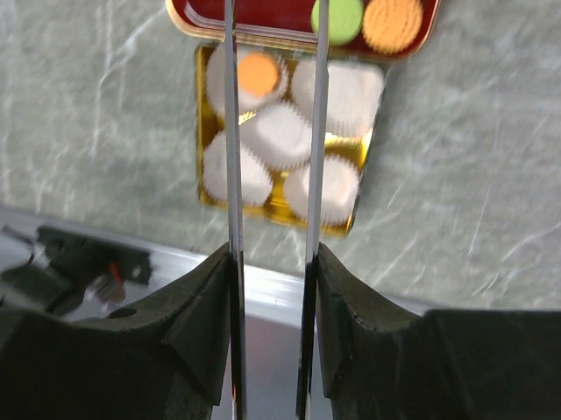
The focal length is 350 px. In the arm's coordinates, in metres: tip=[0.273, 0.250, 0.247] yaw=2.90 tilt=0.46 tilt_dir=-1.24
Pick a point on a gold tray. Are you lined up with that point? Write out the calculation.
Gold tray: at (353, 149)
Where the gripper would land: (343, 123)
Error right in the picture ≈ 0.013 m
Error up in the picture ≈ -0.023 m
Picture right, in the arm's axes = (cos(yaw), sin(yaw)) = (cos(2.90), sin(2.90)) = (-0.971, 0.239)
Picture up, in the arm's axes = (-sin(yaw), cos(yaw)) = (-0.239, -0.971)
Move = error right · picture right + error up · picture up = 0.013 · (-0.971, 0.239) + (-0.023) · (-0.239, -0.971) = (-0.007, 0.025) m
New position = tip + move = (0.273, 0.250) + (-0.007, 0.025) = (0.266, 0.275) m
Distance to move = √((-0.007)² + 0.025²) = 0.026 m
Lined up (within 0.02 m)? 0.026 ≥ 0.02, so no
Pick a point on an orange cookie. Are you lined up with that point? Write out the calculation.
Orange cookie: at (392, 22)
Where the gripper would land: (343, 123)
Error right in the picture ≈ 0.036 m
Error up in the picture ≈ 0.089 m
Picture right, in the arm's axes = (cos(yaw), sin(yaw)) = (cos(2.90), sin(2.90)) = (-0.971, 0.239)
Picture up, in the arm's axes = (-sin(yaw), cos(yaw)) = (-0.239, -0.971)
Move = error right · picture right + error up · picture up = 0.036 · (-0.971, 0.239) + 0.089 · (-0.239, -0.971) = (-0.056, -0.078) m
New position = tip + move = (0.273, 0.250) + (-0.056, -0.078) = (0.217, 0.172) m
Distance to move = √((-0.056)² + (-0.078)²) = 0.096 m
Lined up (within 0.02 m)? 0.096 ≥ 0.02, so no
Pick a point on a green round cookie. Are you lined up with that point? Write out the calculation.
Green round cookie: at (347, 15)
Where the gripper would land: (343, 123)
Error right in the picture ≈ -0.003 m
Error up in the picture ≈ 0.094 m
Picture right, in the arm's axes = (cos(yaw), sin(yaw)) = (cos(2.90), sin(2.90)) = (-0.971, 0.239)
Picture up, in the arm's axes = (-sin(yaw), cos(yaw)) = (-0.239, -0.971)
Move = error right · picture right + error up · picture up = -0.003 · (-0.971, 0.239) + 0.094 · (-0.239, -0.971) = (-0.020, -0.092) m
New position = tip + move = (0.273, 0.250) + (-0.020, -0.092) = (0.253, 0.158) m
Distance to move = √((-0.020)² + (-0.092)²) = 0.094 m
Lined up (within 0.02 m)? 0.094 ≥ 0.02, so no
